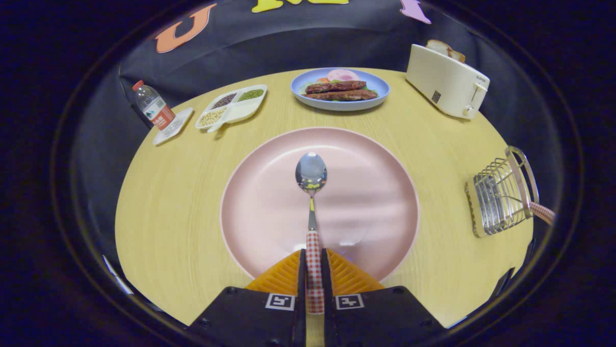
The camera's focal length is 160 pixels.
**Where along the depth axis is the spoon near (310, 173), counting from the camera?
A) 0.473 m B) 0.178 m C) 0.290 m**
B)

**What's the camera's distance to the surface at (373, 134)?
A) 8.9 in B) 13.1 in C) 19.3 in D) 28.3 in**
A)

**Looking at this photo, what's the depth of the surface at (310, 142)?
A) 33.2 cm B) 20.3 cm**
B)

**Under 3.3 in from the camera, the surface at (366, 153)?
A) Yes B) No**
B)

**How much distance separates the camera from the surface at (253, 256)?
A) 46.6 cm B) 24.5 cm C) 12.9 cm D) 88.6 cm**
C)

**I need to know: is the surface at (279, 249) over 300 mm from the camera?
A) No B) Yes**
A)

